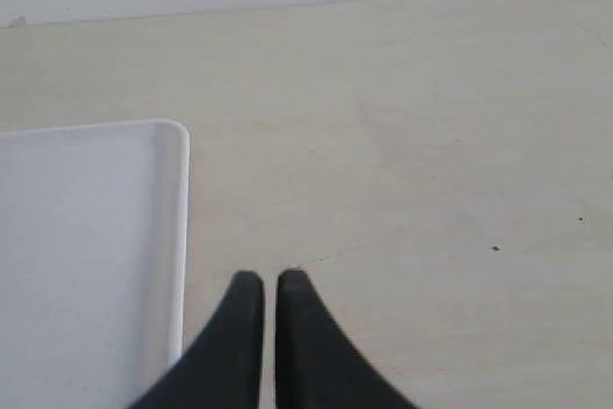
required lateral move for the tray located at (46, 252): Left.
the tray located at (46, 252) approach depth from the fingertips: 217mm.
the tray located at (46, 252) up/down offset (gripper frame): 110mm down.
